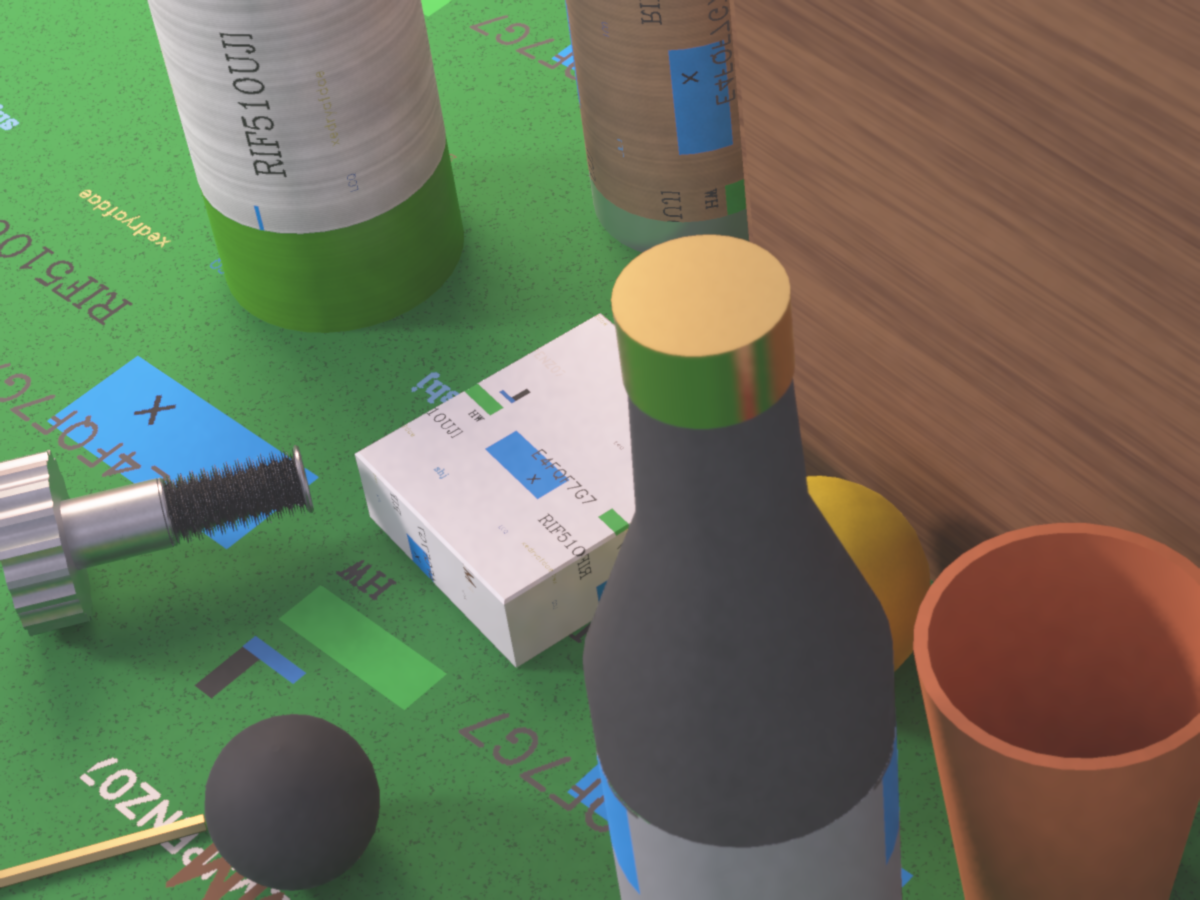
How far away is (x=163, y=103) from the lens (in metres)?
0.870

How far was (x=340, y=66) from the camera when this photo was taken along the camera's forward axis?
2.344 ft

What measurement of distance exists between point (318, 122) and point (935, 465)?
0.667 ft

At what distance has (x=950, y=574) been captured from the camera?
56.8cm

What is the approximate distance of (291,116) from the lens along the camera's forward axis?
28.39 inches

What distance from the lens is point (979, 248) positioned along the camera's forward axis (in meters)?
0.585

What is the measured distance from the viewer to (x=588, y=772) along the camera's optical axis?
65.4cm

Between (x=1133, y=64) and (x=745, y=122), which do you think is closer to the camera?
(x=1133, y=64)

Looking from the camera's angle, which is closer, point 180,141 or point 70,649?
point 70,649

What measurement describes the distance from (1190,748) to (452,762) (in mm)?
205

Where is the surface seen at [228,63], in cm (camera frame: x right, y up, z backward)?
(-10.3, 10.7, -71.0)

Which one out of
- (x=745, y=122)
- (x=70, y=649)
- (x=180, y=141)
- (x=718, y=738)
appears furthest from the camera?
(x=180, y=141)

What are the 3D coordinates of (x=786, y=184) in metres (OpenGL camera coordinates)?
(0.046, 0.066, -0.639)

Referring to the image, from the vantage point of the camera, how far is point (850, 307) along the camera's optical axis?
645 millimetres

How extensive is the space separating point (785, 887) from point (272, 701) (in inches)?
8.54

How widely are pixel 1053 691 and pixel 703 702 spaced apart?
0.523 ft

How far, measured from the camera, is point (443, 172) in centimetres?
77.3
